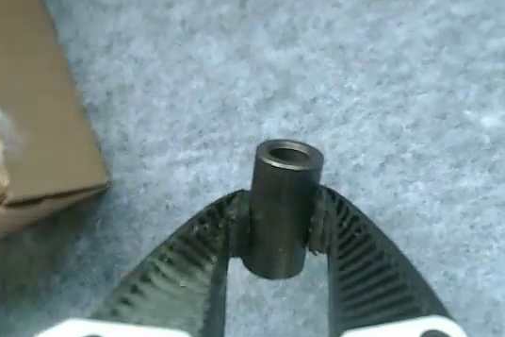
What length does the held sleeve have?
[1] 2 cm
[2] 1 cm
[3] 4 cm
Answer: [3]
